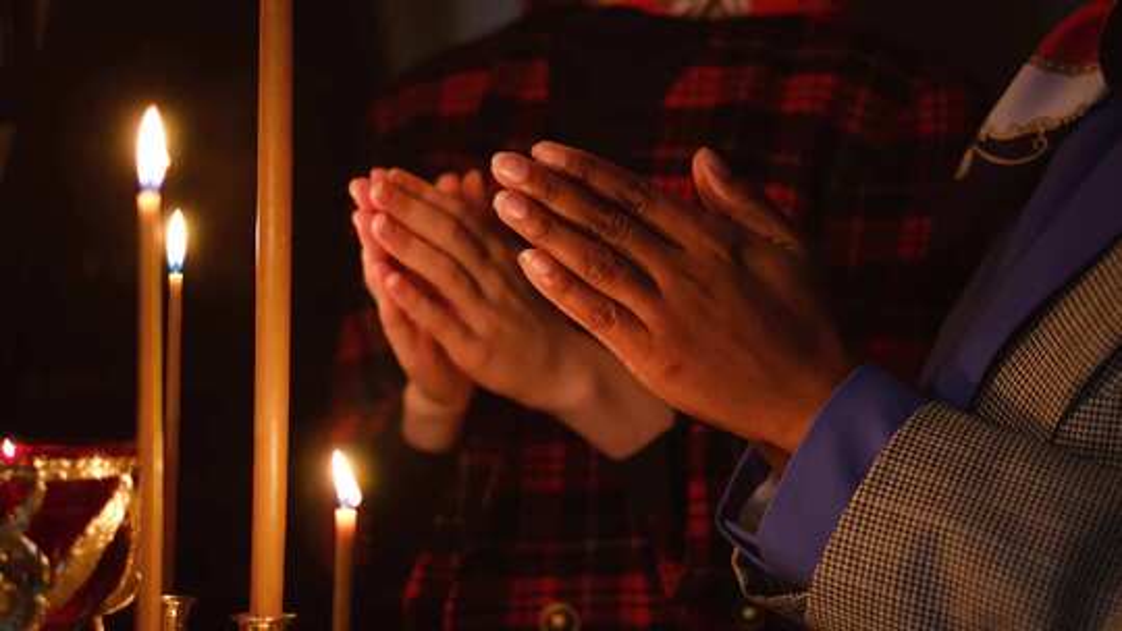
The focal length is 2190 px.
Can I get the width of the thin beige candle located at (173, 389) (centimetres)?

0.8 cm

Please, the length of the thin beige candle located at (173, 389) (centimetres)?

18.0 cm

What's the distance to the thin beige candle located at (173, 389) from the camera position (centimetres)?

99.4 cm

